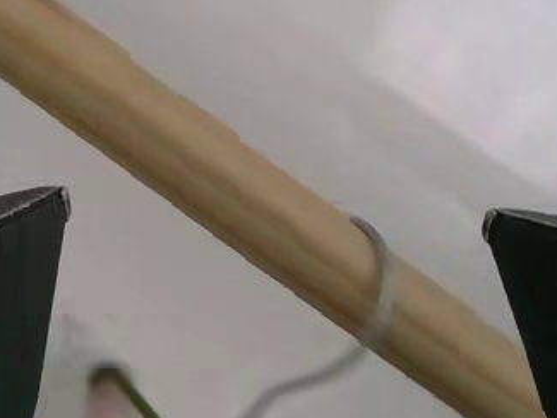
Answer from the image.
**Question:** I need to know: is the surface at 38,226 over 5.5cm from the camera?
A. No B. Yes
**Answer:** B.

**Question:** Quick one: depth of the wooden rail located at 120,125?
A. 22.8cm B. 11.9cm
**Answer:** B.

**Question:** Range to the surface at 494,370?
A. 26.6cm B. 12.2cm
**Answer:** B.

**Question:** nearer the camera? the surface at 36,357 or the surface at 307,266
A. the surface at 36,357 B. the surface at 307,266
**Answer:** A.

